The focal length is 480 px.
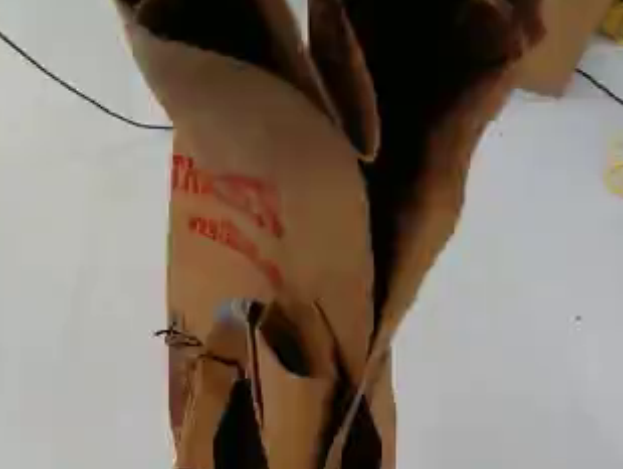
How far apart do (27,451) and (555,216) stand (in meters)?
1.398

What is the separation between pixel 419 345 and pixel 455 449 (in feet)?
0.773

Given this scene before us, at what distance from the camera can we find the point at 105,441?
878mm

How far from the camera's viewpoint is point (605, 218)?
1.366 metres

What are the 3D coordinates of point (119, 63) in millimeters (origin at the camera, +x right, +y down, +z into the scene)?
(-707, -619, 1797)

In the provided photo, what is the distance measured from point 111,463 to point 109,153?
3.054ft

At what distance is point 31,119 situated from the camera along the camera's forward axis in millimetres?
1548

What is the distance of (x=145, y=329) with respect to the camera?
1050 mm

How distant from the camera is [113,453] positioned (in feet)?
2.832

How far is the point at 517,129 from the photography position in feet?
5.299

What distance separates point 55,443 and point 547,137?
5.287 feet

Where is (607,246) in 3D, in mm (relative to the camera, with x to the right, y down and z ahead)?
(780, 35, 1294)

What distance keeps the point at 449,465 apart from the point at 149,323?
0.700 metres

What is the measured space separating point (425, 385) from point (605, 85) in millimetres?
1440

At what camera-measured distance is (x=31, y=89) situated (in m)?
1.661

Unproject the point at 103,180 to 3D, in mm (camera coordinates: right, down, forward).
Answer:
(-599, -153, 1372)

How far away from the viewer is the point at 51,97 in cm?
163.5

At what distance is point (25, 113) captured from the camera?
1568 millimetres
